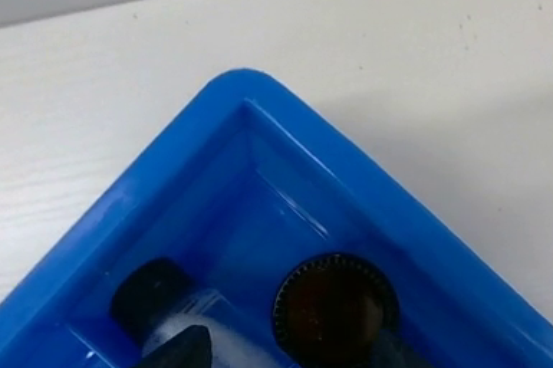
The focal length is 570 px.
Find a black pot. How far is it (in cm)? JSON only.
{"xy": [333, 311], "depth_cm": 19.3}
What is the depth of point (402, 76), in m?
0.242
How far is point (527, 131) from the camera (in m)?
0.245
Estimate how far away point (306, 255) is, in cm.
23.1
